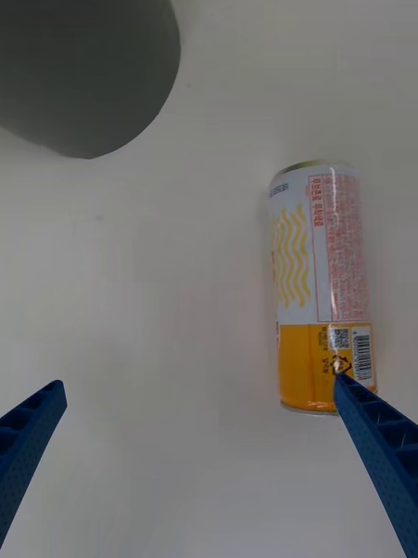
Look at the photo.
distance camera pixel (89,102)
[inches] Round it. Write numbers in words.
Nine inches.
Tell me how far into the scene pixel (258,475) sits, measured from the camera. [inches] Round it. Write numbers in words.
Nine inches.
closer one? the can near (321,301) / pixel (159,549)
The can near (321,301).
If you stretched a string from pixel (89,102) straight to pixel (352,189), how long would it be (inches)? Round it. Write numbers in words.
Seven inches.
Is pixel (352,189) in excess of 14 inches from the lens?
No.
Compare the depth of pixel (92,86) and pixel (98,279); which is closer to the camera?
Pixel (92,86).
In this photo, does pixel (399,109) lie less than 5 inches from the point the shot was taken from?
No.
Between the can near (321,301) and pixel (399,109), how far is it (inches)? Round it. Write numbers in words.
Six inches.
